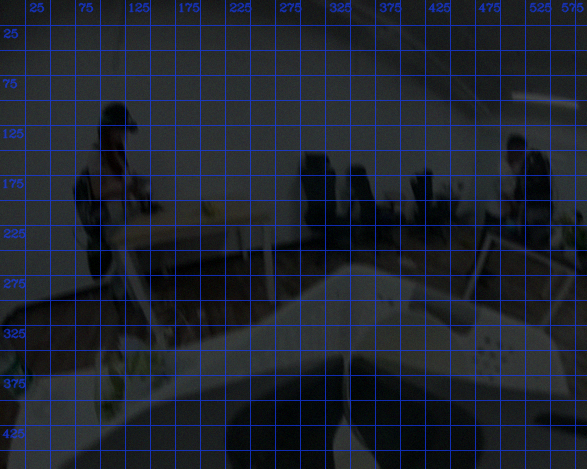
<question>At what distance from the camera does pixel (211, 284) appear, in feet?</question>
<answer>6.5 feet</answer>
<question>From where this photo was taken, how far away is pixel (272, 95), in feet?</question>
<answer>6.7 feet</answer>
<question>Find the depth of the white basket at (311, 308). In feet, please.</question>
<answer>0.7 feet</answer>
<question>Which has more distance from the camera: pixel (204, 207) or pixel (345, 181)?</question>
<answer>pixel (345, 181)</answer>
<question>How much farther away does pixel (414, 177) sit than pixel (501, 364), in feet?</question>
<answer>9.1 feet</answer>
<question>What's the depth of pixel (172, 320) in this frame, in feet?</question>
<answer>5.0 feet</answer>
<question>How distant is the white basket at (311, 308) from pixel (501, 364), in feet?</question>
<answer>0.8 feet</answer>
